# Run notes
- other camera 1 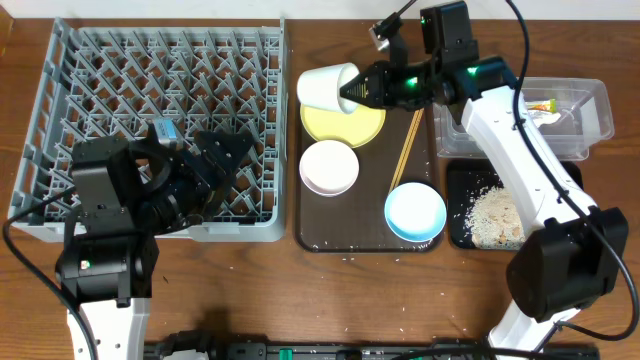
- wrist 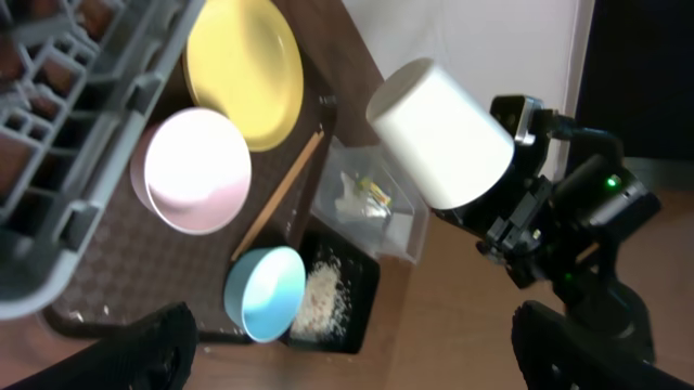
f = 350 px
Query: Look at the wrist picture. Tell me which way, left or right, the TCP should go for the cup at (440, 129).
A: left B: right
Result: B
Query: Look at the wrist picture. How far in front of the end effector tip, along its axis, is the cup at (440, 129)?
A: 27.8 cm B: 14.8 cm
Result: B
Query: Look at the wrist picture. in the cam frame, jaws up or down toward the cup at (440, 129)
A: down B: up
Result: B
